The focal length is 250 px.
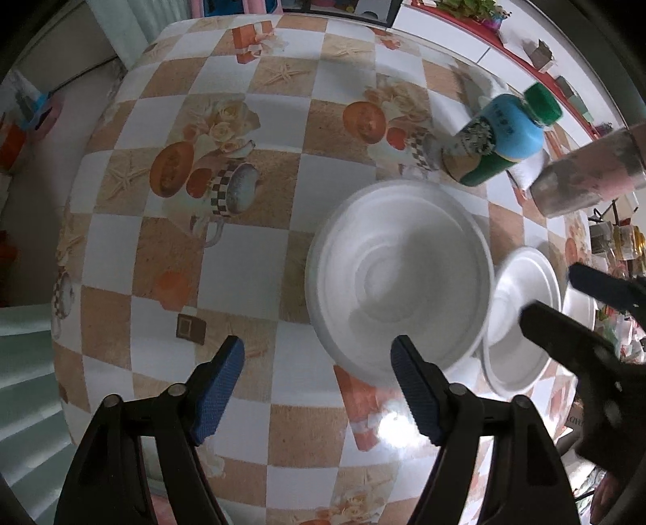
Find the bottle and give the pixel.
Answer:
[500, 137]

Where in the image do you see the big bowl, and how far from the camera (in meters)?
(399,279), 0.181 meters

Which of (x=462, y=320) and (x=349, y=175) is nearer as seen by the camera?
(x=462, y=320)

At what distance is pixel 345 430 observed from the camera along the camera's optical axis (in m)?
0.171

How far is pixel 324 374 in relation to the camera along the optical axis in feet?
0.564

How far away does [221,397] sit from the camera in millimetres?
84

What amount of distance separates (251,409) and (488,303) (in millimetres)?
187

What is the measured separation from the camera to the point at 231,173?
0.173 m

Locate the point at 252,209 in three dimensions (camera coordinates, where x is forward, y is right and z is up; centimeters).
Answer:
(17.3, -4.7, 4.8)

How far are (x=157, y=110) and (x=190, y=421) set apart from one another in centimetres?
25.7

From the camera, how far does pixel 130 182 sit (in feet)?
0.523

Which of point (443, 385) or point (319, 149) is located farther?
point (319, 149)

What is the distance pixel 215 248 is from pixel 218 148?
84 mm

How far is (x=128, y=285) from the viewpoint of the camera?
157 millimetres

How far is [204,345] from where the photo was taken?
0.164 metres

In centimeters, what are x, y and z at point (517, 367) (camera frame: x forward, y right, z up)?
(16.6, 18.9, -8.7)

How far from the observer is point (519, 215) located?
7.98 inches

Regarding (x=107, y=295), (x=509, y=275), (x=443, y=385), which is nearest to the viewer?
(x=443, y=385)

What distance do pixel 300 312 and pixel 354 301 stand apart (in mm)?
39
